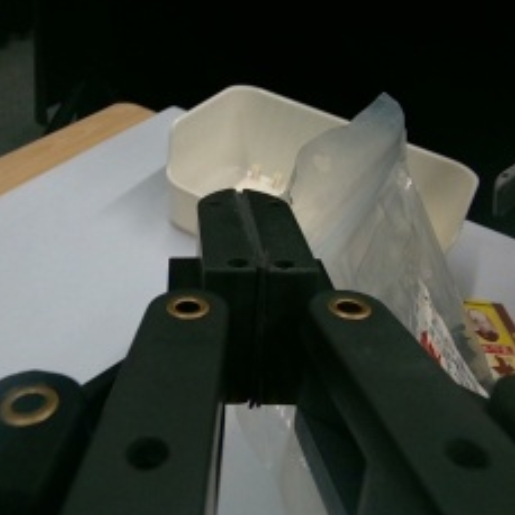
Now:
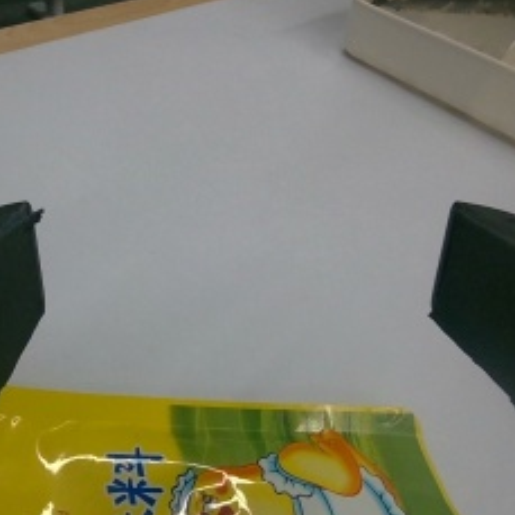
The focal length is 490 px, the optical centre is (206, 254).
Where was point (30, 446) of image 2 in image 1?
out of view
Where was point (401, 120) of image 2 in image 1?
hidden
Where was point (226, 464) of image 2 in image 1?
out of view
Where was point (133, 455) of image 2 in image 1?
out of view
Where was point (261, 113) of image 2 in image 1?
[87, 335]
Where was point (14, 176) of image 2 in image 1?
out of view
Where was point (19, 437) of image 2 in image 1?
out of view
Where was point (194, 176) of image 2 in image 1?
hidden
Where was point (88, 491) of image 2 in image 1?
out of view
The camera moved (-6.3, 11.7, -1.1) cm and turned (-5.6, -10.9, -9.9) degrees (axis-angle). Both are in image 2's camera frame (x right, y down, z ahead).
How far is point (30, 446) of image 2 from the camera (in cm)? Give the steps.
Match in image 1: out of view, so can't triangulate
Depth ~ 17.3 cm
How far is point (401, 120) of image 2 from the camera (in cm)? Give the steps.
Match in image 1: hidden, so can't triangulate
Depth ~ 38.3 cm
